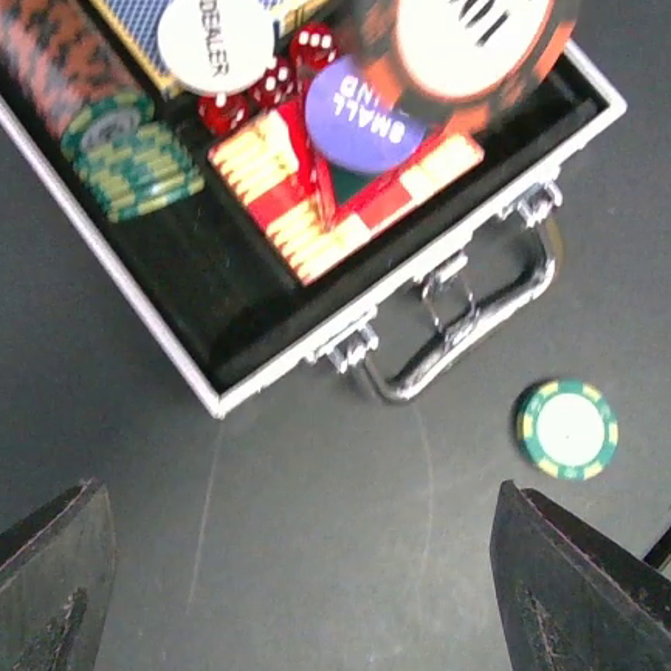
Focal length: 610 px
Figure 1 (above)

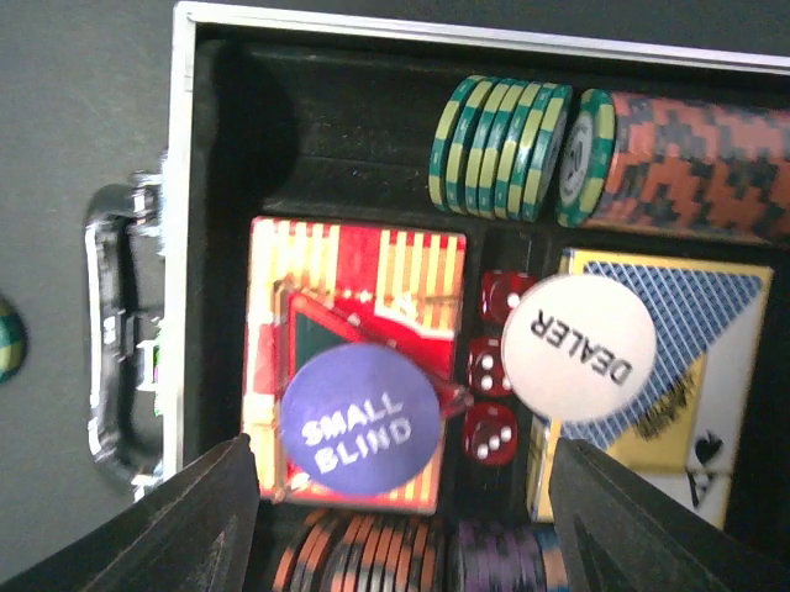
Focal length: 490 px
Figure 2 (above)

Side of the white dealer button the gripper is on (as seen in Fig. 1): right
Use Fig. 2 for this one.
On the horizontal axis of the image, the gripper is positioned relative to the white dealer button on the left.
